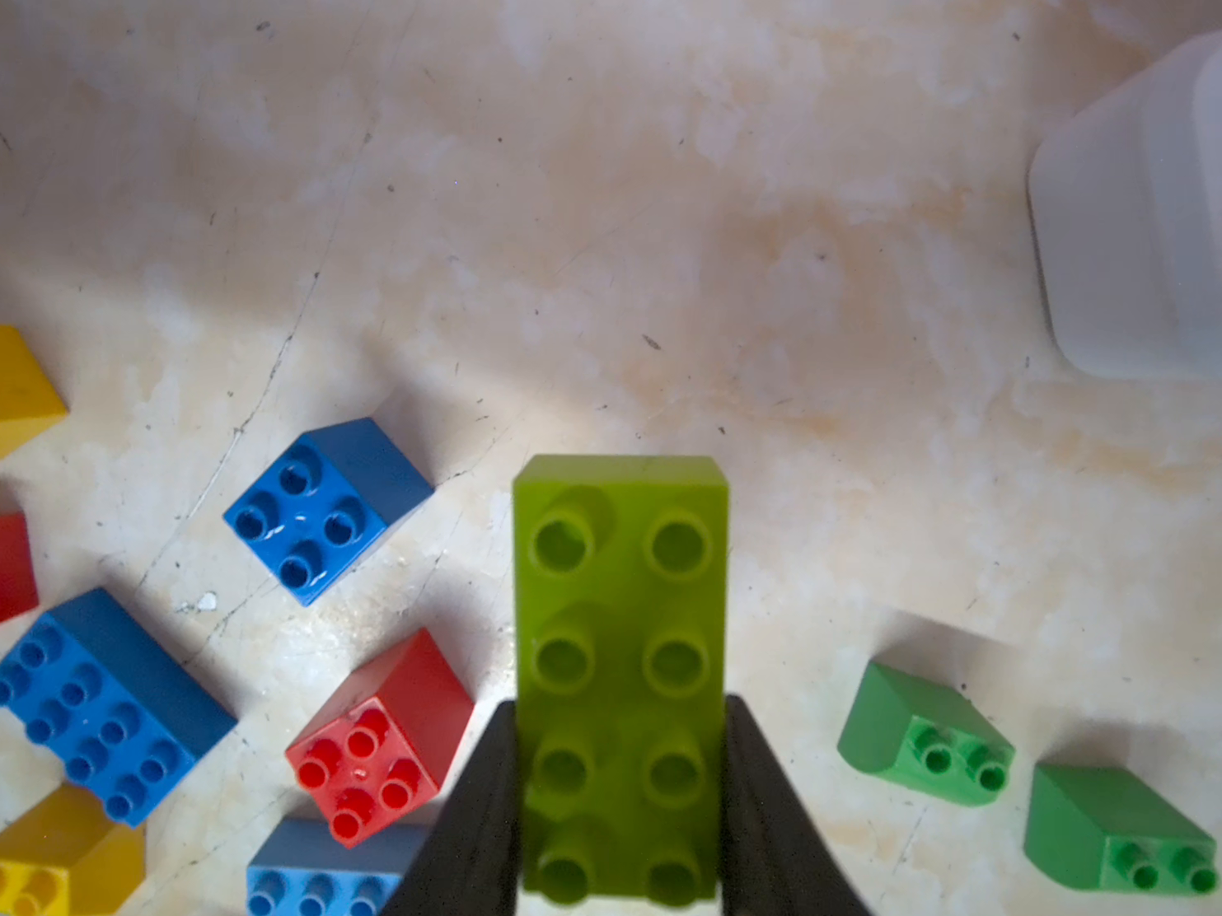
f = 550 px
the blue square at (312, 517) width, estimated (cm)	3.1
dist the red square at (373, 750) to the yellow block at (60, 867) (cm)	11.5
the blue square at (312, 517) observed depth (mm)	143
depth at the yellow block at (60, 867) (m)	0.167
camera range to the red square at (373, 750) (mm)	146
